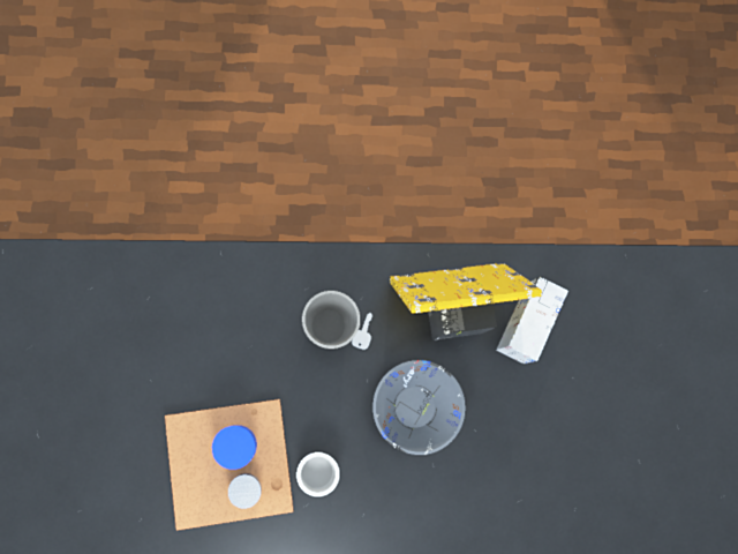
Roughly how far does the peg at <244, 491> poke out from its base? approximately 0.029 meters
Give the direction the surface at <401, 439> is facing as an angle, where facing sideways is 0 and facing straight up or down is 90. approximately 39 deg
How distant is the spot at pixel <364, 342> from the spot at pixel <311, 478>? approximately 0.183 meters
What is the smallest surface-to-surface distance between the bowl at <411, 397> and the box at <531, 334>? approximately 0.074 meters
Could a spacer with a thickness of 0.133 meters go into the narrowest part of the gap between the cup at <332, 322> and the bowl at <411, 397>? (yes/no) no
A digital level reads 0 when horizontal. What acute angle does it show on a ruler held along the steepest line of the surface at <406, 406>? approximately 0 deg
